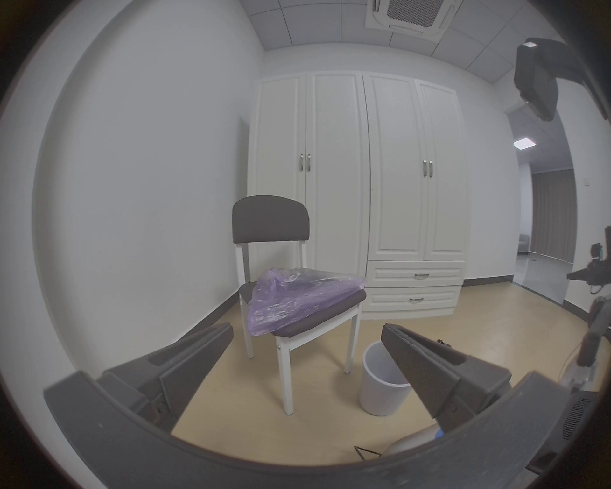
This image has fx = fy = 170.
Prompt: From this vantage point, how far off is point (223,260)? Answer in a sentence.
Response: The distance between the lens and point (223,260) is 115.8 cm.

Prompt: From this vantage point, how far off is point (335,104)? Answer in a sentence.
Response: The distance between the lens and point (335,104) is 86.7 cm.

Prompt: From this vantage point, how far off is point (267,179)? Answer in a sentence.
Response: The distance between the lens and point (267,179) is 101.4 cm.

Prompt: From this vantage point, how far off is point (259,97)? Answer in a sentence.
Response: The distance between the lens and point (259,97) is 92.0 cm.

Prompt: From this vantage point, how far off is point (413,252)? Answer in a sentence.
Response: The distance between the lens and point (413,252) is 95.8 cm.

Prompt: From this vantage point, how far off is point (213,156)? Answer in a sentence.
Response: The distance between the lens and point (213,156) is 95.4 cm.

